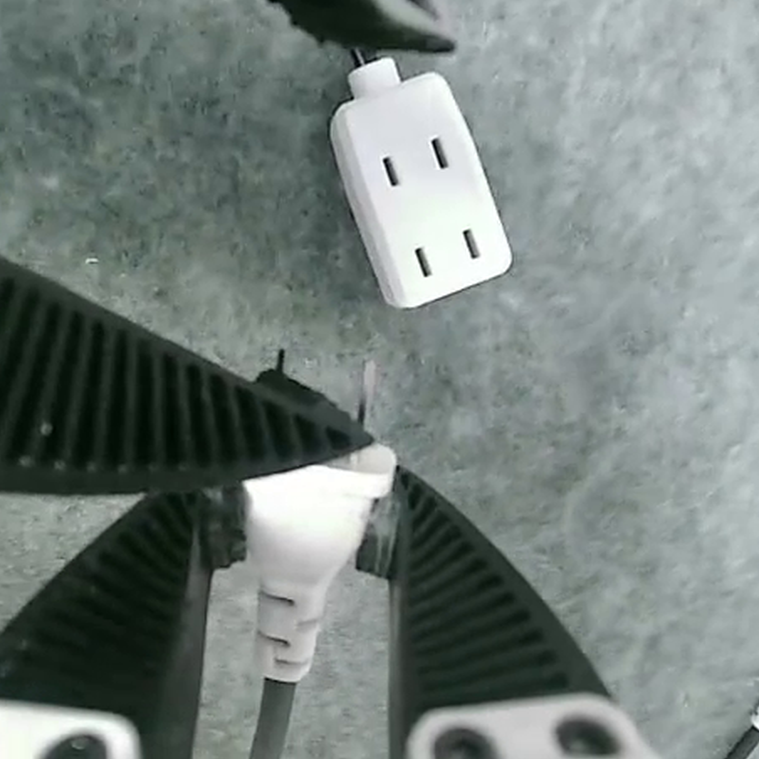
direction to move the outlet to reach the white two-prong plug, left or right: left
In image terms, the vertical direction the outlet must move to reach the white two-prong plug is down.
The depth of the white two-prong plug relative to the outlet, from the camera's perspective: closer.
